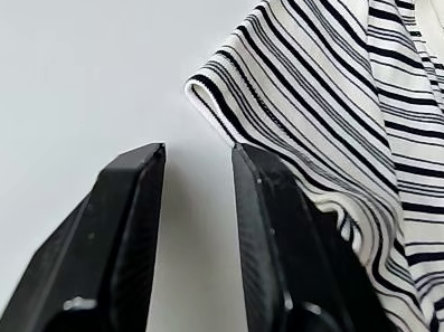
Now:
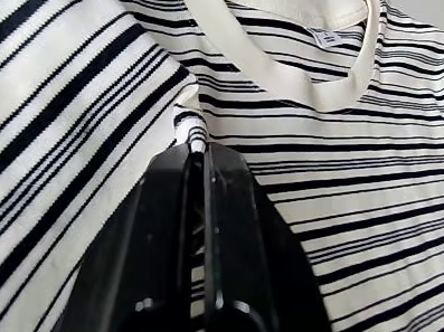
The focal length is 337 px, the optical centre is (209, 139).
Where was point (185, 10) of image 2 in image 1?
[414, 25]
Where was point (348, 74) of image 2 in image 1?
out of view
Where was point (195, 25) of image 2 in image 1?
[420, 35]
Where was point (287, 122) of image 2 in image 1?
out of view
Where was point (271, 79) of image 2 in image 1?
out of view
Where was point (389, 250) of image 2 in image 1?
out of view
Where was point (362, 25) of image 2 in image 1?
out of view
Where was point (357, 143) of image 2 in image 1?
out of view
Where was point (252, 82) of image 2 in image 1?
out of view
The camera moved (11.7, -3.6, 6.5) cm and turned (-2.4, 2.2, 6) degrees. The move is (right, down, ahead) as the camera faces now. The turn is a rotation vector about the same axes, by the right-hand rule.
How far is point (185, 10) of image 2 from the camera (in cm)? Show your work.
Same point in image 1: (414, 25)
Lens distortion: small
Corrected for the turn = (414, 25) rotated by (2.4, -2.2, -6) degrees = (386, -8)
Shift in x = 386 - 185 = 201 px
Pixels from centre = 386 - 209 = 177 px
Depth = (focal length × move right - pixels from centre × move ahead) / shift = (337 × 11.7 - 177 × 6.5) / 201 = (3942.9 - 1150.5) / 201 = 2792.4 / 201 = 13.9 cm
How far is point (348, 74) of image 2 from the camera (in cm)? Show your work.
Same point in image 1: out of view, so can't triangulate
Estimated depth ≈ 18.6 cm
